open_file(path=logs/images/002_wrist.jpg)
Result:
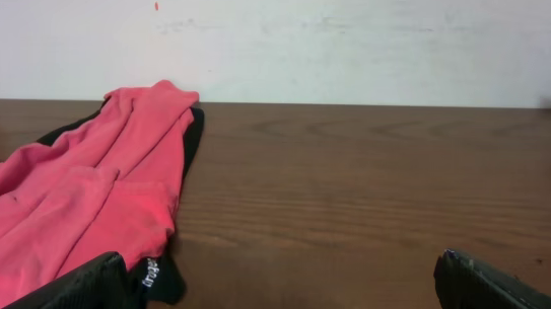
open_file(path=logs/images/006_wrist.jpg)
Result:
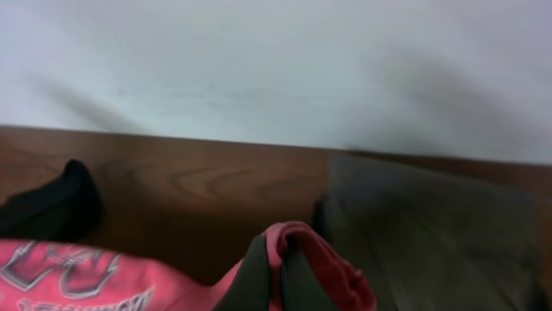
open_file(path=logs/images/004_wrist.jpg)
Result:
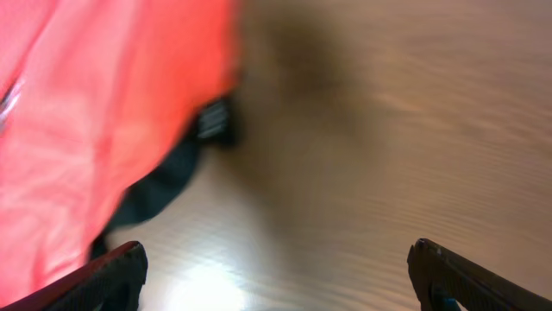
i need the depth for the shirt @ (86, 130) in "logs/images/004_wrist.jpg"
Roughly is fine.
0.21 m, roughly.

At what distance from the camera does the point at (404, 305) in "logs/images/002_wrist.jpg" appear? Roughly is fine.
I'd estimate 0.27 m.

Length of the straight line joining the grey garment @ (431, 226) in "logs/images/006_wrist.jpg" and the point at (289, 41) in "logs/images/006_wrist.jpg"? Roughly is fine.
Estimated: 0.30 m.

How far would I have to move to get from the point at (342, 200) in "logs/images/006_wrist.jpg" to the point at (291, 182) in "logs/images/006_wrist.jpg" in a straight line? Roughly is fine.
My estimate is 0.15 m.

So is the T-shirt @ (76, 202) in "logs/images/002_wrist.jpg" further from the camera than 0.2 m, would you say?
Yep.

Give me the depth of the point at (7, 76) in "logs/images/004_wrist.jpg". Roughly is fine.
Close to 0.21 m.

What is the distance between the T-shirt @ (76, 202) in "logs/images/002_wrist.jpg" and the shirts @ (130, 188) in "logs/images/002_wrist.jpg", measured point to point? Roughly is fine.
It's about 0.05 m.

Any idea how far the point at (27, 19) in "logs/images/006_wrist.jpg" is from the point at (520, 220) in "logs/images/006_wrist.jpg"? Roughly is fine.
0.75 m or so.

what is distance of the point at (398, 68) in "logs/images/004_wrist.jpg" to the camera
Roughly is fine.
Depth: 0.26 m.

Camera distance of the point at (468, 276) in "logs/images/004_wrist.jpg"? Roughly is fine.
Maybe 0.07 m.

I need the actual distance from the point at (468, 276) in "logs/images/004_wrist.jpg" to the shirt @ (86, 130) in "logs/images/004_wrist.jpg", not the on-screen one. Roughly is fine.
It comes to 0.24 m.

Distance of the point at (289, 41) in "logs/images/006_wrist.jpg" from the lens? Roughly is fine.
Somewhere near 0.36 m.

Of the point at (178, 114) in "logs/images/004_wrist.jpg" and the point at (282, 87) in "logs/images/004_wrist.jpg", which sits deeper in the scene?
The point at (282, 87) in "logs/images/004_wrist.jpg" is further.

